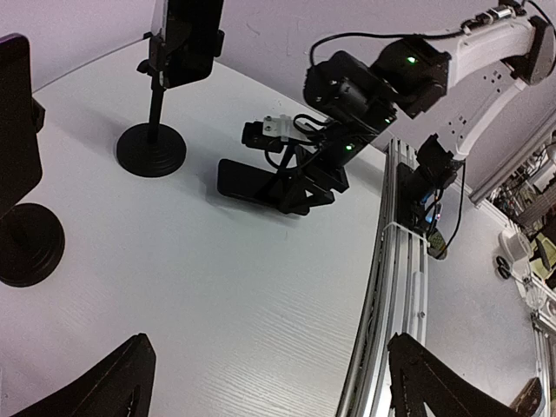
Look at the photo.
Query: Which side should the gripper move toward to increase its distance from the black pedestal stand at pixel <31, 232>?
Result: right
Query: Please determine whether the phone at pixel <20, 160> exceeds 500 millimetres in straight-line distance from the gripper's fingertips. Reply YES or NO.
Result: NO
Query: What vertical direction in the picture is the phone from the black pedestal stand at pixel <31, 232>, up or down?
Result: up
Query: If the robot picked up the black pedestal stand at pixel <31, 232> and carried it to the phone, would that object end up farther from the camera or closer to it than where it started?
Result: closer
